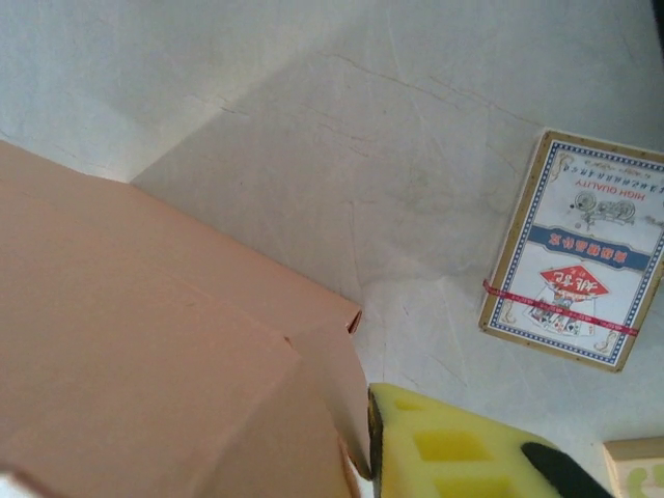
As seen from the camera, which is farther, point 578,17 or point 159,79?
point 159,79

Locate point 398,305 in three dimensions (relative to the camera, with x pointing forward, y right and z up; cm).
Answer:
(20.3, 3.6, -2.7)

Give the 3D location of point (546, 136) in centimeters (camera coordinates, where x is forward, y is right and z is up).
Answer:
(16.0, 8.7, 4.5)

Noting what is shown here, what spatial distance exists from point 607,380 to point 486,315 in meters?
0.068

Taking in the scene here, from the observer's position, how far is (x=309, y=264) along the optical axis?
212 mm

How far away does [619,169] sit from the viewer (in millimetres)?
155

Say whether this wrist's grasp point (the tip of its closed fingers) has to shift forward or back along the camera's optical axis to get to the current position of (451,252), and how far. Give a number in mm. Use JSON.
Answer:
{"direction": "forward", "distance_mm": 101}

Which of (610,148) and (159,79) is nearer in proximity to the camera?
(610,148)

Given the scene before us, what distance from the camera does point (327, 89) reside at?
0.197m

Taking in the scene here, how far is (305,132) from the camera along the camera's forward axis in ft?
0.663

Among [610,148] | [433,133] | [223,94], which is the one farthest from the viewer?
[223,94]

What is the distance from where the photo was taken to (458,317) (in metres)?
0.197

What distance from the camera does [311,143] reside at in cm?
20.2

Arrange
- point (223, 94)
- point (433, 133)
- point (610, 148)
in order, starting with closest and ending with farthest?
1. point (610, 148)
2. point (433, 133)
3. point (223, 94)

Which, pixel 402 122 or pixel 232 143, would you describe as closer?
pixel 402 122

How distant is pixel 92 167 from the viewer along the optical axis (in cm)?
23.5

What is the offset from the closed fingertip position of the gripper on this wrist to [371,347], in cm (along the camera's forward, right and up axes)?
(11.7, 2.2, -1.5)

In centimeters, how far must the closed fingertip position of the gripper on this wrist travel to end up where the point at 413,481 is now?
3.9

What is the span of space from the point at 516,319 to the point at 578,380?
51 mm

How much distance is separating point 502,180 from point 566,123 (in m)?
0.034

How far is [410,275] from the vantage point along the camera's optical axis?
20.0 cm

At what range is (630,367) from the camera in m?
0.182

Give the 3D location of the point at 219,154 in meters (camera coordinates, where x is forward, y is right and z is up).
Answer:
(0.215, -0.057, 0.051)

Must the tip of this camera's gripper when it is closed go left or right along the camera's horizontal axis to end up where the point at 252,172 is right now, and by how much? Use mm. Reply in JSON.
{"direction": "left", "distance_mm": 40}

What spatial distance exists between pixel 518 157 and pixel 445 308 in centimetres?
7.7

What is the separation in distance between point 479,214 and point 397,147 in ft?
0.161

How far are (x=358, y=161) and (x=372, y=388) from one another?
0.134 meters
